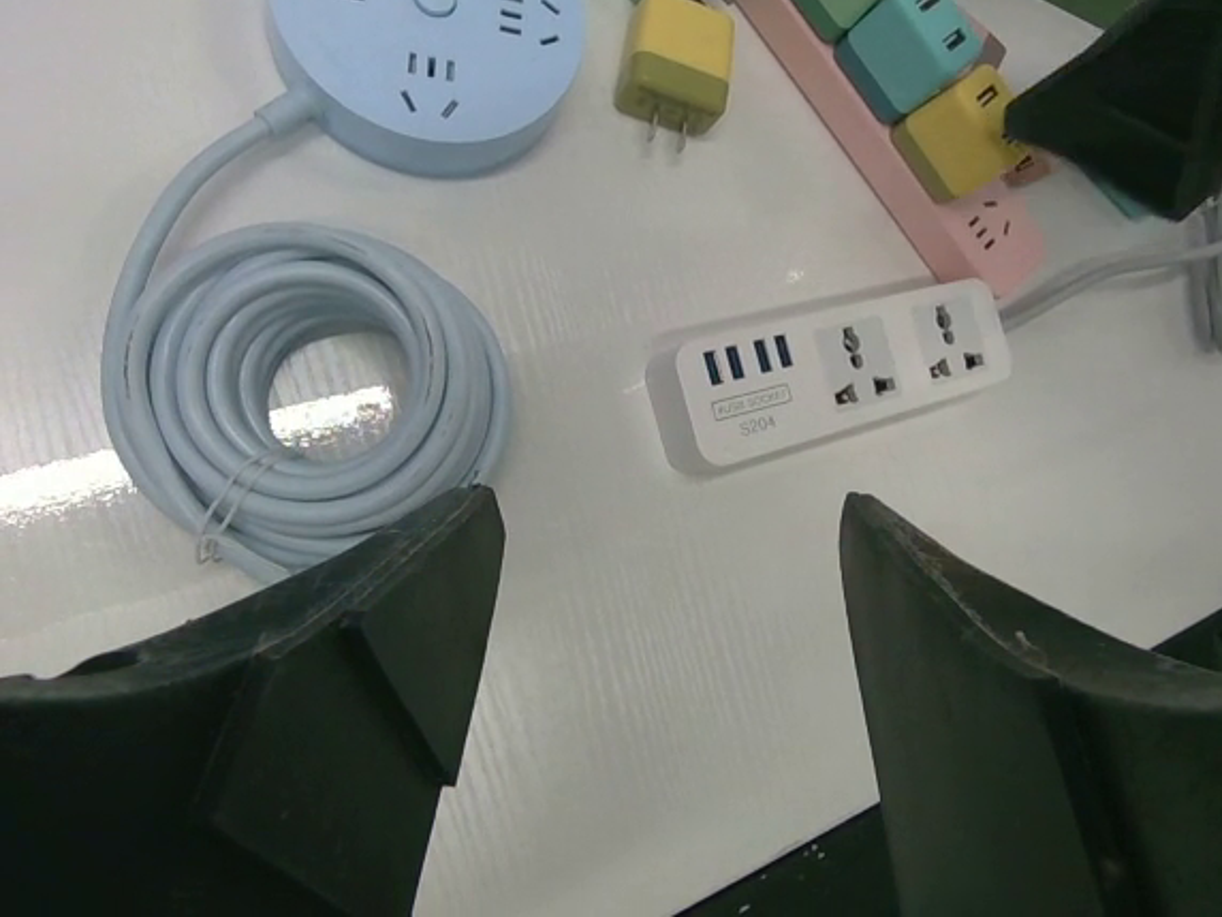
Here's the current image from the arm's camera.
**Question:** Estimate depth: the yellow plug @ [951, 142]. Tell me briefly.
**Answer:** Looks like 13.3 inches.

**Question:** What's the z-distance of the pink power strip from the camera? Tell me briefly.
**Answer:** Around 14.8 inches.

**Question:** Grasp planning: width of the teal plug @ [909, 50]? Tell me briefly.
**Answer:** 1.9 inches or so.

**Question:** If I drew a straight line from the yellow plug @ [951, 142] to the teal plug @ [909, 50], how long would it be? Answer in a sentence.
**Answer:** That's roughly 1.6 inches.

